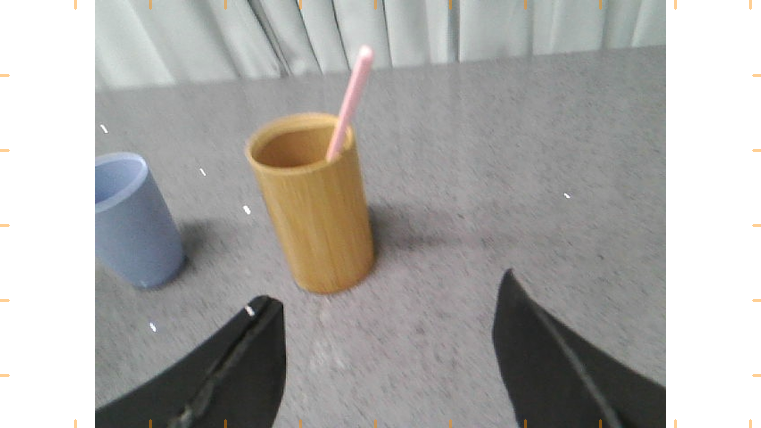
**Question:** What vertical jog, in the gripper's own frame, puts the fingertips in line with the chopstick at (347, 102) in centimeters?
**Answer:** 3.3 centimeters up.

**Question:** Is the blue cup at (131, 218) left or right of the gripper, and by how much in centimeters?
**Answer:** 20.5 centimeters left.

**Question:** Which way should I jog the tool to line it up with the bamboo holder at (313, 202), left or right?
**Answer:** Left.

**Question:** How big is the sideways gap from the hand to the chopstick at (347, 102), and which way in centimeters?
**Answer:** 2.3 centimeters left.

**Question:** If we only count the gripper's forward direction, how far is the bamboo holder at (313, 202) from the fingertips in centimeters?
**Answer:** Roughly 19.9 centimeters.

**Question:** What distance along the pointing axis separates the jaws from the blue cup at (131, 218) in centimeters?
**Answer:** Roughly 23.4 centimeters.

